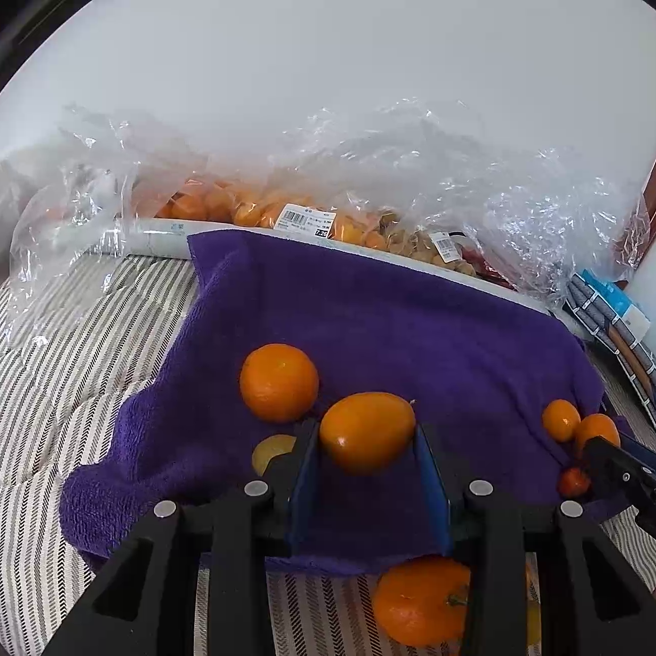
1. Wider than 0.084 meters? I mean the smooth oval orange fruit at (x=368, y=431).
No
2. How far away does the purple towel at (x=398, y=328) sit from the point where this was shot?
23.9 centimeters
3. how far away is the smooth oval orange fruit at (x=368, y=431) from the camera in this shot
10.6 centimeters
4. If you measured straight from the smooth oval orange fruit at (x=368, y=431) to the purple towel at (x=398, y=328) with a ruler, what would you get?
14.2 centimeters
